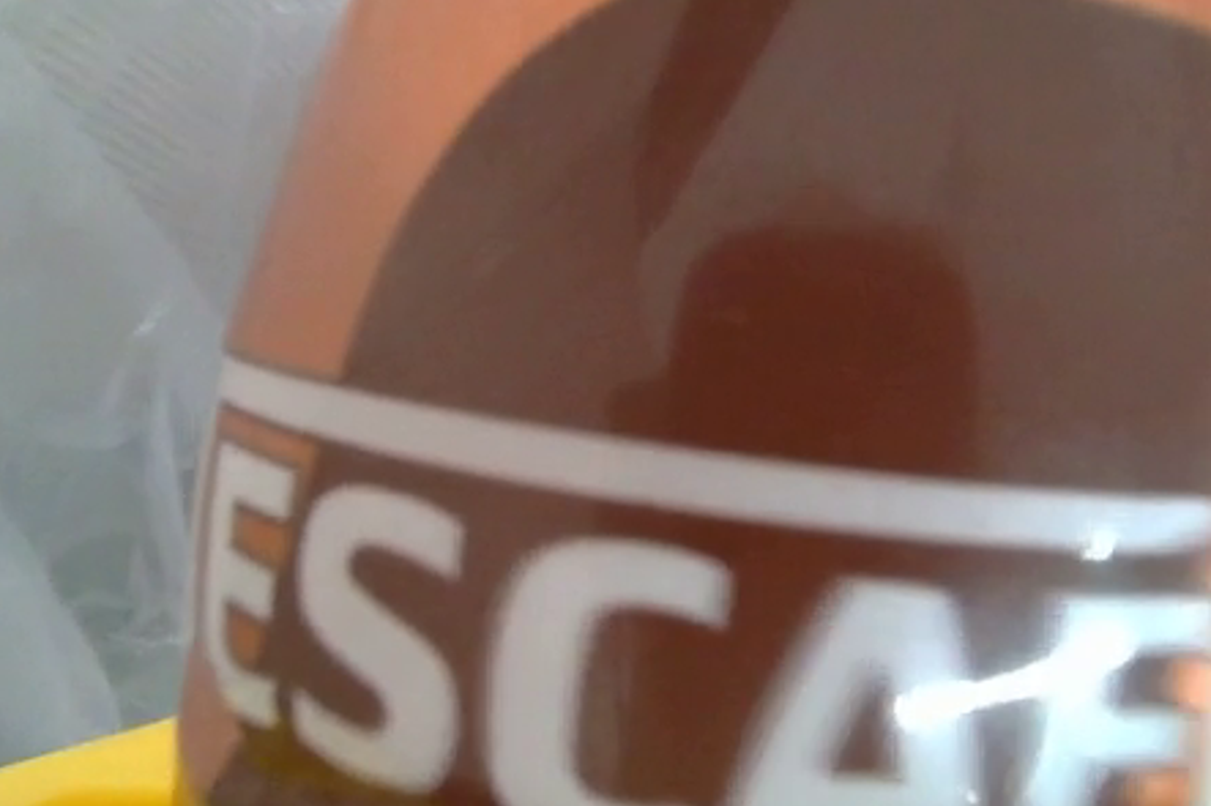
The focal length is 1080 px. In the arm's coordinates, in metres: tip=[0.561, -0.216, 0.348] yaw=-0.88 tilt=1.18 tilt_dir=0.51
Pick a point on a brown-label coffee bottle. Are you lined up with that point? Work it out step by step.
Brown-label coffee bottle: at (785, 512)
Spot straight below the gripper: (741, 720)
Offset right in the image ≈ -0.018 m (measured in the arm's xy plane; from this camera angle, the point appears right of the landing spot)
Offset up in the image ≈ -0.007 m (measured in the arm's xy plane; from this camera angle, the point appears above the landing spot)
Image right, in the arm's axes = (cos(yaw), sin(yaw)) = (cos(-0.88), sin(-0.88)) = (0.637, -0.771)
Image up, in the arm's axes = (-sin(yaw), cos(yaw)) = (0.771, 0.637)
Move = offset right × image right + offset up × image up = -0.018 × (0.637, -0.771) + (-0.007) × (0.771, 0.637) = (-0.017, 0.009) m
New position = tip + move = (0.561, -0.216) + (-0.017, 0.009) = (0.544, -0.207) m
Length of the move = √((-0.017)² + 0.009²) = 0.019 m
Lined up (within 0.02 m)? 0.019 < 0.02, so yes
